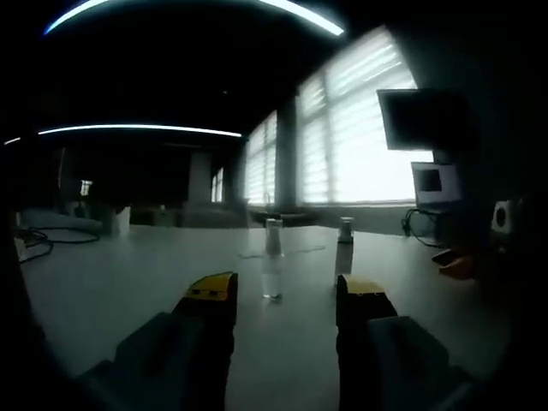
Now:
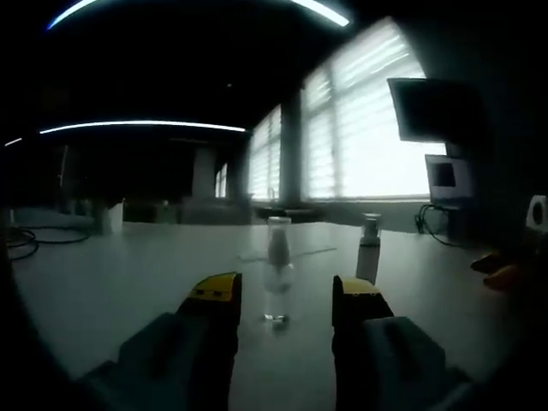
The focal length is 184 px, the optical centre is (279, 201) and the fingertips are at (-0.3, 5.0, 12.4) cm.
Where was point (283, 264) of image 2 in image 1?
[280, 255]
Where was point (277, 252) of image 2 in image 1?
[273, 247]
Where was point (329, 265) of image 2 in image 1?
[319, 262]
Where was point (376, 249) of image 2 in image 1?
[350, 246]
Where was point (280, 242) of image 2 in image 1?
[275, 239]
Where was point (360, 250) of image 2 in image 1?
[338, 247]
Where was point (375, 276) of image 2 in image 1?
[353, 269]
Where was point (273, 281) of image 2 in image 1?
[270, 274]
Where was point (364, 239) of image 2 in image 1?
[340, 237]
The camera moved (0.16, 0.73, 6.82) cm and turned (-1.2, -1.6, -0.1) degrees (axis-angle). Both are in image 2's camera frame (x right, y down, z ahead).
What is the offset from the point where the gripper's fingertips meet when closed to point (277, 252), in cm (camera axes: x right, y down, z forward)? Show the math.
Same point in image 1: (273, 247)
Lens distortion: small
Corrected for the turn = (273, 247) rotated by (1.2, 1.6, 0.1) degrees = (278, 243)
Parallax in y = 243 - 252 = -9 px, too small to triangulate
Estimated depth: about 17.5 cm
Right of the camera = (x - centre x) * depth / focal length = (277 - 279) * 17.5 / 184 = -0.2 cm
Down from the camera = (y - centre y) * depth / focal length = (252 - 201) * 17.5 / 184 = 4.9 cm
From the fingertips = (right, down, depth) - fingertips = (-0.2, 4.9, 17.5) - (-0.3, 5.0, 12.4) = (0.1, -0.1, 5.1) cm
Between the fingers? no
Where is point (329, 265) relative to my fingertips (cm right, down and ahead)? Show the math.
Same point in image 1: (319, 262)
Lens distortion: small
Corrected for the turn = (319, 262) rotated by (1.2, 1.6, 0.1) degrees = (324, 258)
Parallax in y = 258 - 265 = -7 px, too small to triangulate
Estimated depth: about 35.1 cm
Right of the camera: about 10.1 cm
Down from the camera: about 13.2 cm
From the fingertips = (right, down, depth) - fingertips = (10.1, 13.2, 35.1) - (-0.3, 5.0, 12.4) = (10.4, 8.2, 22.7) cm
Between the fingers? no
